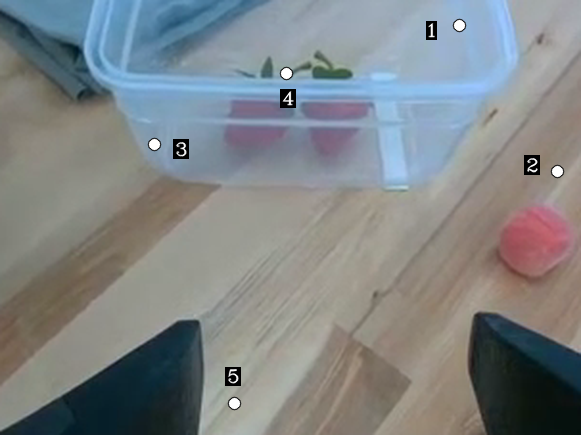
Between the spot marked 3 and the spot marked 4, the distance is 4.4 inches.
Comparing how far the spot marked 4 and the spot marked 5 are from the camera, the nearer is the spot marked 5.
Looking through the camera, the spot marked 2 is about 12.9 inches away.
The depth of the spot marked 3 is 11.1 inches.
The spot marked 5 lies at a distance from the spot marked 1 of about 8.2 inches.
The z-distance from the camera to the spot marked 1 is 12.2 inches.
